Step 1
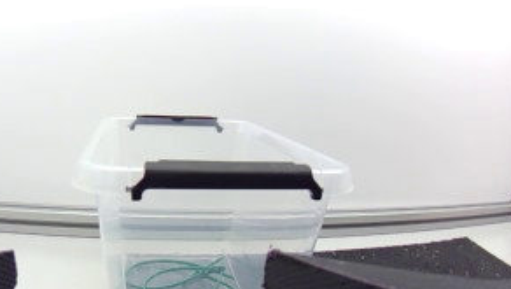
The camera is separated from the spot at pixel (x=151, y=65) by 588 mm.
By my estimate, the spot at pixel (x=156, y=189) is 224 mm from the camera.
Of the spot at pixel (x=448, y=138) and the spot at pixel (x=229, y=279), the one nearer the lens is the spot at pixel (x=229, y=279).
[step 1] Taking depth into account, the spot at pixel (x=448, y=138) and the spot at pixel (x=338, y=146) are 279 mm apart.
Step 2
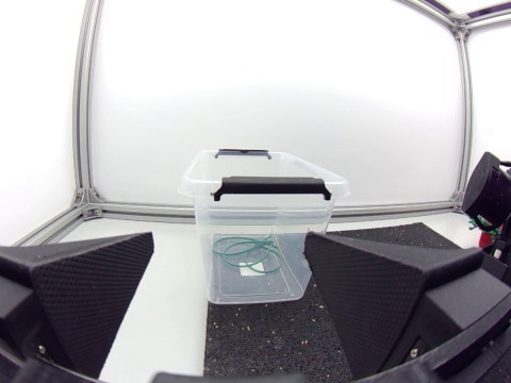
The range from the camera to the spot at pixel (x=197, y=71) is 545 mm.
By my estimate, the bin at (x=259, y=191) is 233 mm from the camera.
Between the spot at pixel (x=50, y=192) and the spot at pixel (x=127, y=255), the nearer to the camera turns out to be the spot at pixel (x=127, y=255).
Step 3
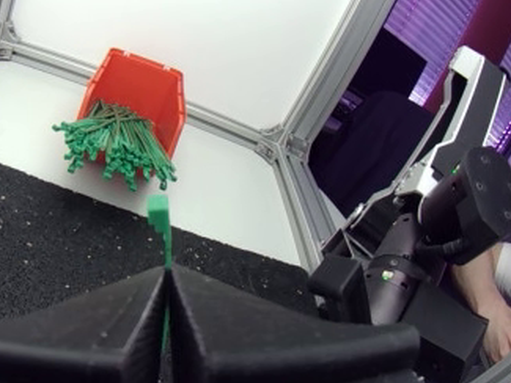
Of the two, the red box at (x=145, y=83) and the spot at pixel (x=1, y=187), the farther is the red box at (x=145, y=83).
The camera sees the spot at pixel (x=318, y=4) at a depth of 685 mm.
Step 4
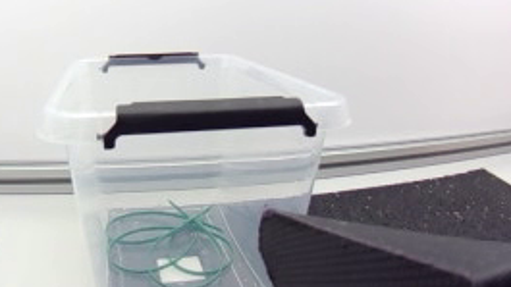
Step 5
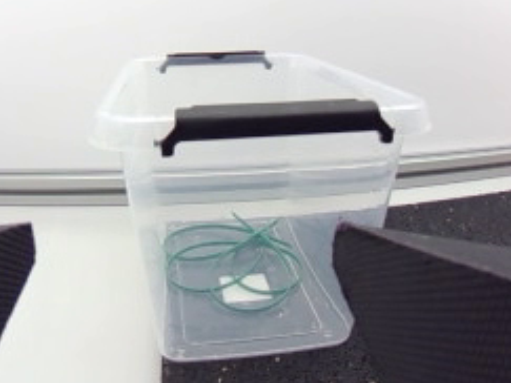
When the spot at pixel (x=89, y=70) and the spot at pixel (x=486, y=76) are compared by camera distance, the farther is the spot at pixel (x=486, y=76).
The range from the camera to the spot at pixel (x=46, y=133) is 597 mm.
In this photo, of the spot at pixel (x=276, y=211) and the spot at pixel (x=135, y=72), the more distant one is the spot at pixel (x=135, y=72).
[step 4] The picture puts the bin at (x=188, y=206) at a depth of 265 mm.
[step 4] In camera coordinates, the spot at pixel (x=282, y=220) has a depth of 102 mm.
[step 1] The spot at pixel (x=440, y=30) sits 731 mm from the camera.
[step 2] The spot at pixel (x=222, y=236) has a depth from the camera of 263 mm.
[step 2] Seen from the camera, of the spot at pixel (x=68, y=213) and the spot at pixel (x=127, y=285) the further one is the spot at pixel (x=68, y=213).
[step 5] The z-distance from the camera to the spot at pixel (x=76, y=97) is 586 mm.
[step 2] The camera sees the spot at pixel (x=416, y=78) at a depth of 622 mm.
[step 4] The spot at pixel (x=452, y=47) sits 757 mm from the camera.
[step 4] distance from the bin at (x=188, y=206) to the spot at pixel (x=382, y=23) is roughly 554 mm
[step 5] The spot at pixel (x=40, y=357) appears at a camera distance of 317 mm.
